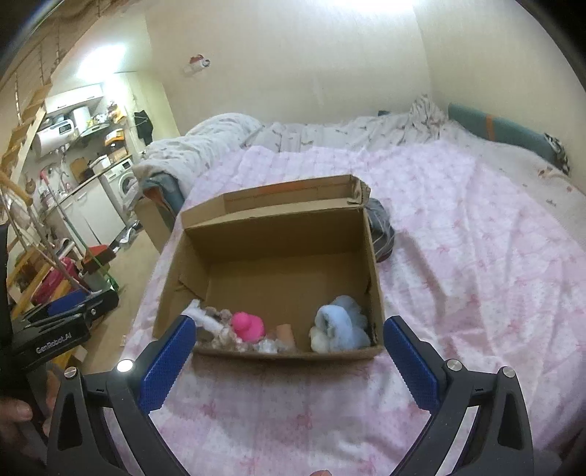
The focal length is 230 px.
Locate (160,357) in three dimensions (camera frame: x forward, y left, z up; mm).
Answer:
(70, 50, -40)

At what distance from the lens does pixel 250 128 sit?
1.156 metres

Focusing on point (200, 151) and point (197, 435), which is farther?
point (200, 151)

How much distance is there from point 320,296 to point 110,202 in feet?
9.651

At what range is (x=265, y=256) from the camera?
1.295 feet

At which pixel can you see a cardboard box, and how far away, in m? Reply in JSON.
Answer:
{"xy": [278, 227], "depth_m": 0.330}

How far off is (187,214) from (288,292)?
8.60 inches

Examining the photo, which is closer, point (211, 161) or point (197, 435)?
point (197, 435)

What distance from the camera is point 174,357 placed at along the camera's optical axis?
81mm

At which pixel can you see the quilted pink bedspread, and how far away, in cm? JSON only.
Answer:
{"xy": [457, 256], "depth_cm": 31.4}

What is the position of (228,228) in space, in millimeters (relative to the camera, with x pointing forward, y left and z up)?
(334, 96, 39)

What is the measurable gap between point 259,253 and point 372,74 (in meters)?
1.678

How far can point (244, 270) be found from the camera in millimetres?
398

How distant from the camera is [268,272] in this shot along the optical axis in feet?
1.260

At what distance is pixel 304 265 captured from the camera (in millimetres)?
377

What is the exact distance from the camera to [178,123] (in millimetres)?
1528

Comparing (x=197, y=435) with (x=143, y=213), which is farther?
(x=143, y=213)

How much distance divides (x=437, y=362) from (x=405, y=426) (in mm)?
193

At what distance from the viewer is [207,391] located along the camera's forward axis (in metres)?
0.255
